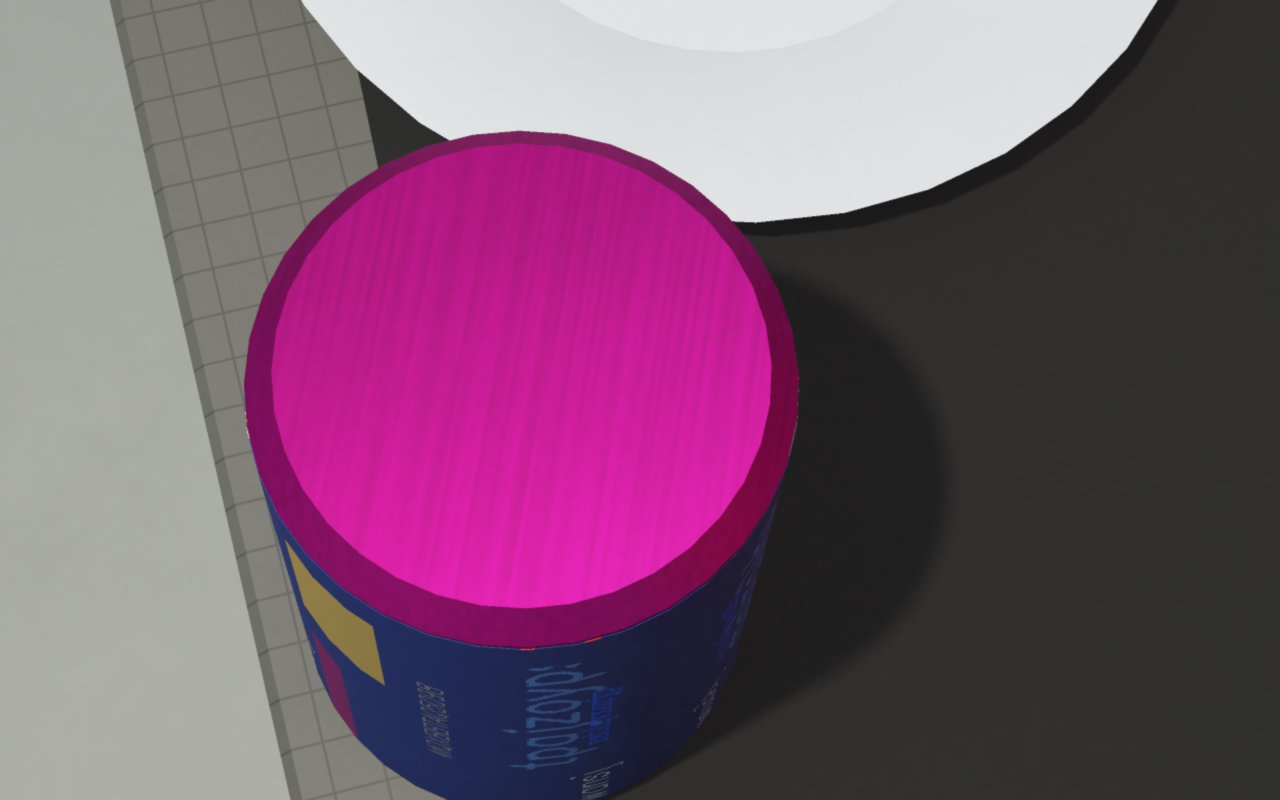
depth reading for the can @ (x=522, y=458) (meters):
0.337
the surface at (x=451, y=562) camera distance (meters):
0.331
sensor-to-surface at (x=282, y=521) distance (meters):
0.338
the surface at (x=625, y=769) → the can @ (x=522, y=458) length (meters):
0.094
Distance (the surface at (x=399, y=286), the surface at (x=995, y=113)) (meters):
0.159
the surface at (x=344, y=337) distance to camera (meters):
0.342
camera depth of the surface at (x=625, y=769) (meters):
0.415
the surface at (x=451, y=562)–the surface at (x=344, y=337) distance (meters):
0.034
